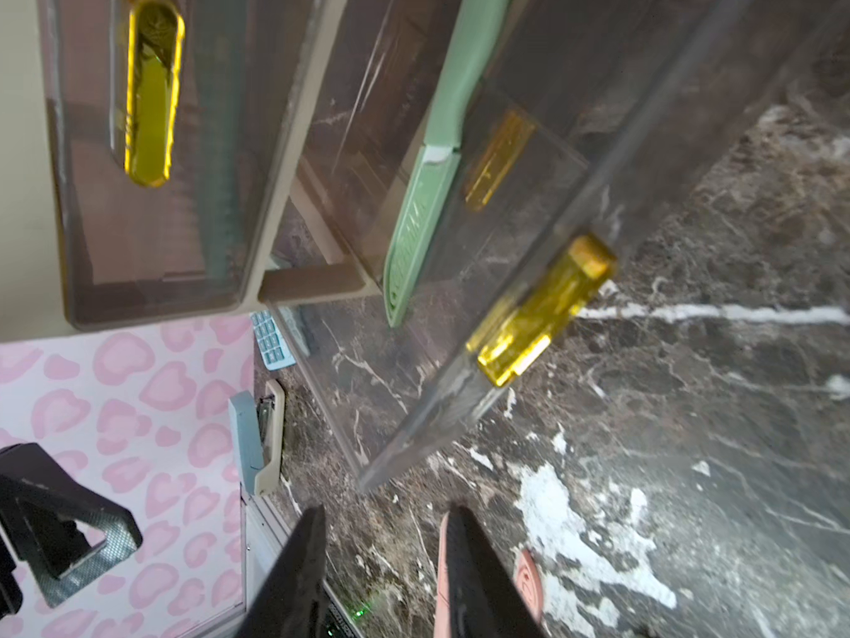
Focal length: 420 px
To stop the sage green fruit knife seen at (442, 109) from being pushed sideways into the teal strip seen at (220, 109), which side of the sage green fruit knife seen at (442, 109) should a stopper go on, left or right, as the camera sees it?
left
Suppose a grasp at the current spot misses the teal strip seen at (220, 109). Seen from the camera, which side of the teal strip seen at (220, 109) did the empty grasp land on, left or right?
right
